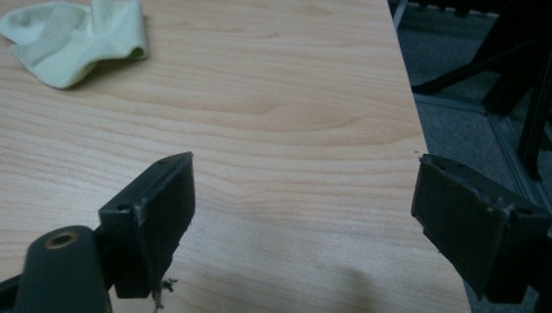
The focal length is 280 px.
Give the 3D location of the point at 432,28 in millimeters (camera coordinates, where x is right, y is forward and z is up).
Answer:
(874, 1560, 711)

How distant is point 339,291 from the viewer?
4.44 inches

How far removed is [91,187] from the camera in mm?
137

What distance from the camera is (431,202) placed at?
3.36 inches

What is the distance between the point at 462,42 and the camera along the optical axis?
1459 mm

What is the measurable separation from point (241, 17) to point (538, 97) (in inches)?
45.37

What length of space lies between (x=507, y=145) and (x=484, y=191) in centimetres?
130.1

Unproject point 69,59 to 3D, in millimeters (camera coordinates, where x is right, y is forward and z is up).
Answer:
(-152, 207, 71)

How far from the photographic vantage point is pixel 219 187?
0.142m

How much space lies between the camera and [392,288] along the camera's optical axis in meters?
0.115

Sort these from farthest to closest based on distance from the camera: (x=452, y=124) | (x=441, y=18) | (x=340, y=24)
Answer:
1. (x=441, y=18)
2. (x=452, y=124)
3. (x=340, y=24)

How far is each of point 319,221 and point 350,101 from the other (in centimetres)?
9.8

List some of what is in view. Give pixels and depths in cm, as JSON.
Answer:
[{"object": "sock", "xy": [72, 35], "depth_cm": 22.5}]

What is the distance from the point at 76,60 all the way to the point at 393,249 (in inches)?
9.55

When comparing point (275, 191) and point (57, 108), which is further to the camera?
point (57, 108)

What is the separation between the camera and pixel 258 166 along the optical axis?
0.152 metres

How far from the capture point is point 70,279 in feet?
0.160

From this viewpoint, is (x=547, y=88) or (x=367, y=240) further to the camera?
(x=547, y=88)
